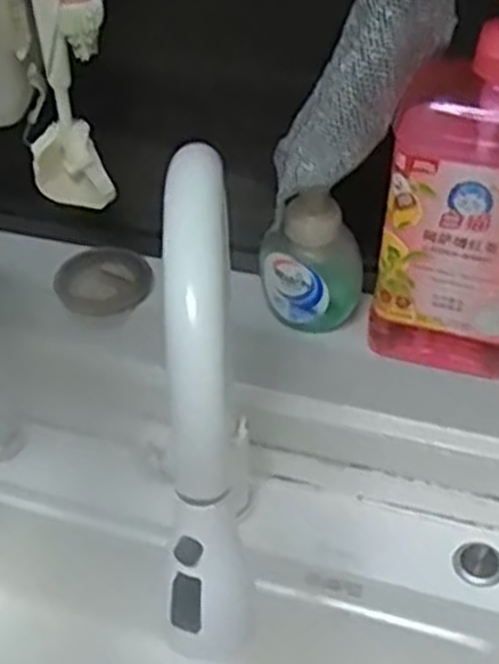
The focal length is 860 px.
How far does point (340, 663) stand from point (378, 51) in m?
0.537

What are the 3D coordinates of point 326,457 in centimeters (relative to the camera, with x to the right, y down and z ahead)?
(6.7, 11.2, 75.5)

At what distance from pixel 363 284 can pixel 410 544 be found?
0.707 ft

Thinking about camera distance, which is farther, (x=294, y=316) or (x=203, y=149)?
(x=294, y=316)

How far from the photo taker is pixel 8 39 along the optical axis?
1.960ft

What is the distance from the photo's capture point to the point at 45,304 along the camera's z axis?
2.633 ft

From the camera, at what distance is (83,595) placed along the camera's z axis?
806 millimetres

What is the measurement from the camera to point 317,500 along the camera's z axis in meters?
0.719

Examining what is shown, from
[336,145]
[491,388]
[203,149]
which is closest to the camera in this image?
[203,149]

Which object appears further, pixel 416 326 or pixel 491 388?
pixel 491 388

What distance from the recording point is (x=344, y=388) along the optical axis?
2.580ft

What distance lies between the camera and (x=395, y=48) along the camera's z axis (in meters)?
0.549

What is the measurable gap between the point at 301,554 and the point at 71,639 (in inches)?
10.46

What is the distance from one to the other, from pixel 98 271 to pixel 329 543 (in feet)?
1.020

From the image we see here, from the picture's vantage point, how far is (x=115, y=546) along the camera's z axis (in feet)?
2.644

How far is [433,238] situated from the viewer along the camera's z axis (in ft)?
1.941

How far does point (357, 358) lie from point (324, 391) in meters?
0.044

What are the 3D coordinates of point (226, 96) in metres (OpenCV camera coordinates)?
(-0.018, -0.170, 0.642)

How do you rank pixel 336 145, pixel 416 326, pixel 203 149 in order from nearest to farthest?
1. pixel 203 149
2. pixel 336 145
3. pixel 416 326

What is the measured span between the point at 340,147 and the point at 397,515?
1.035 ft

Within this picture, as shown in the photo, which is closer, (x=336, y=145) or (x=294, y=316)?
(x=336, y=145)

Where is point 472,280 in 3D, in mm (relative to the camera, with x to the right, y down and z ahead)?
(152, -33, 607)

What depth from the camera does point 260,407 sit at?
74.4cm
